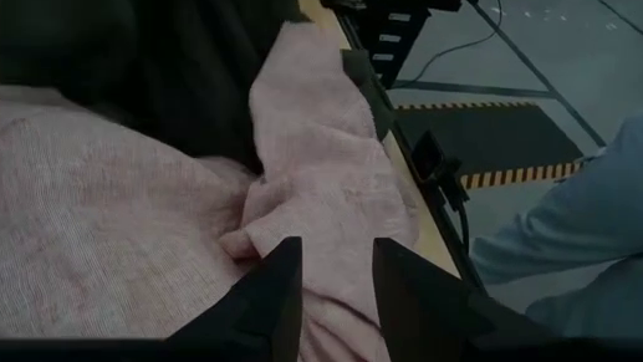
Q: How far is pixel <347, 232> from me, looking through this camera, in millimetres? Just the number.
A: 263
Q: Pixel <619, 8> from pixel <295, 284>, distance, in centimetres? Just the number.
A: 507.2
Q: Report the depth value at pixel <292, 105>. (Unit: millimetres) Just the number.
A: 337
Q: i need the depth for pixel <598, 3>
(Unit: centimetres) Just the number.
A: 411.2
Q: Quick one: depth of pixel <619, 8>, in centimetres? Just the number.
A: 394.7
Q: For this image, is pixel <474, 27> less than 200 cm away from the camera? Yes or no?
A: No
